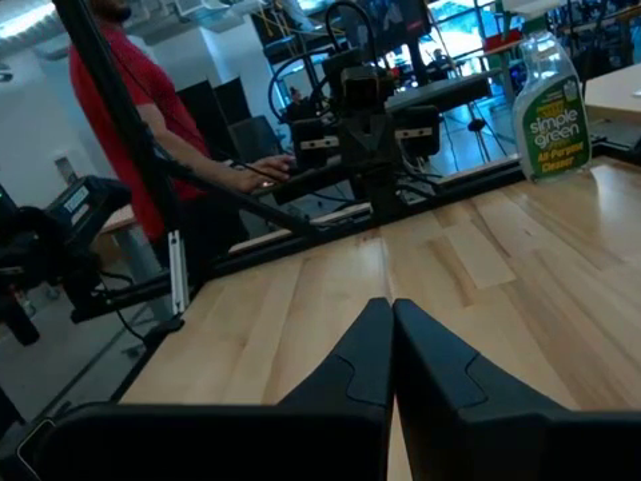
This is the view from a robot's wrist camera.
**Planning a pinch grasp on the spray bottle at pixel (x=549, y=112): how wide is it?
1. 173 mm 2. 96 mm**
2

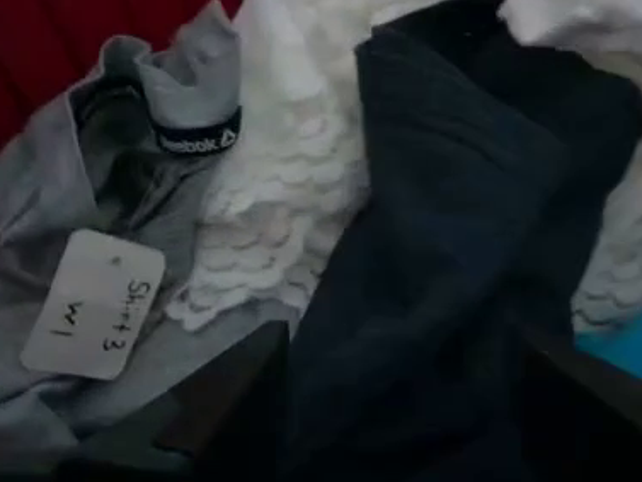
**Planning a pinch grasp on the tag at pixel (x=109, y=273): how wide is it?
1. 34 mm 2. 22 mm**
1

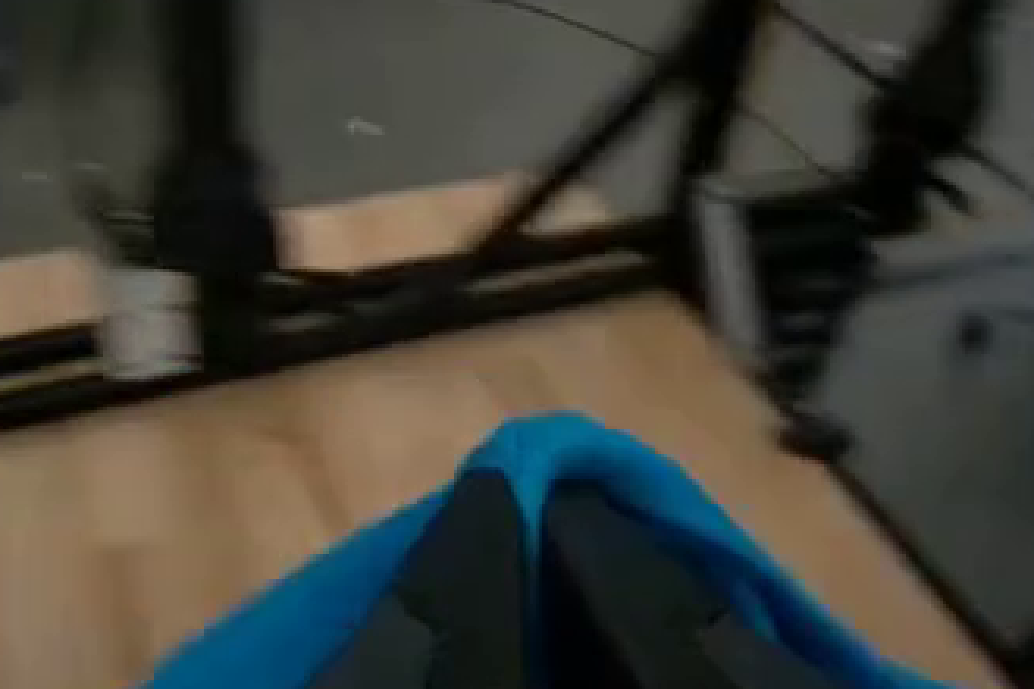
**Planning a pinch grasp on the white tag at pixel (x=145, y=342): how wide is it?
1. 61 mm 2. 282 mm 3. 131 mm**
1

